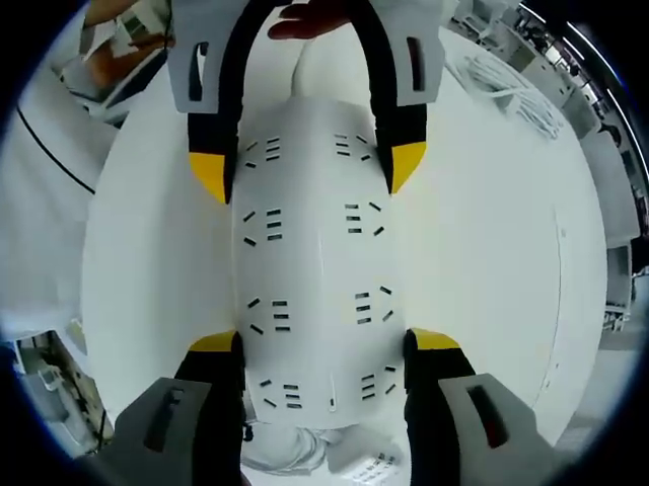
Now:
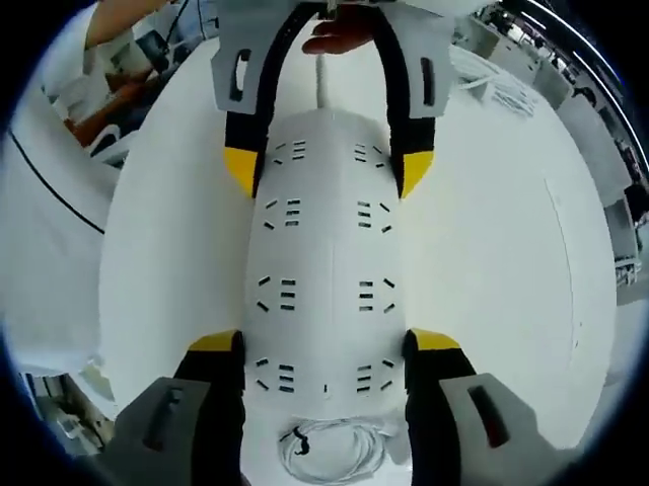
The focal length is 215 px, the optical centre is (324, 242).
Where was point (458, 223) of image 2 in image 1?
[450, 241]
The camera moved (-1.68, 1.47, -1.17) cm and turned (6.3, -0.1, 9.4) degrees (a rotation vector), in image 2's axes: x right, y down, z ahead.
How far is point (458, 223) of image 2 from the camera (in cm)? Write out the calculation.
In image 1: (450, 241)
Lens distortion: too large to triangulate
Estimated depth: about 14.8 cm
